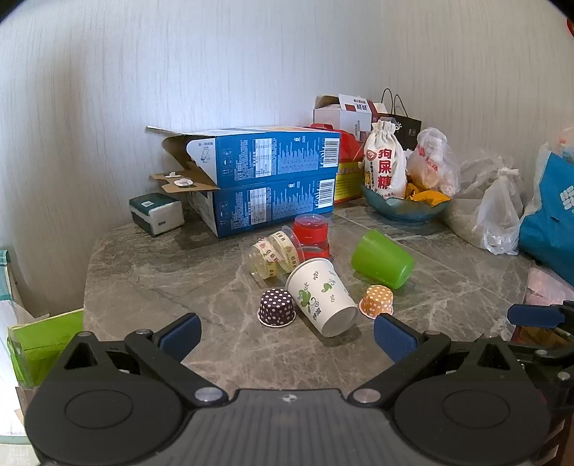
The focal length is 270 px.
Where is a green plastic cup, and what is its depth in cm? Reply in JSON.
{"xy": [382, 258], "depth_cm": 37.9}
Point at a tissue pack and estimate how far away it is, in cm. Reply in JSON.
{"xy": [156, 213], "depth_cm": 53.2}
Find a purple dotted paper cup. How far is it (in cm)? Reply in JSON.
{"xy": [276, 307], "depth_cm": 32.0}
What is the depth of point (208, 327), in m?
0.32
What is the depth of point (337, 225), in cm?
60.2
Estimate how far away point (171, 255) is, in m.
0.48
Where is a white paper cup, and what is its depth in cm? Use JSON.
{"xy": [319, 296], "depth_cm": 30.1}
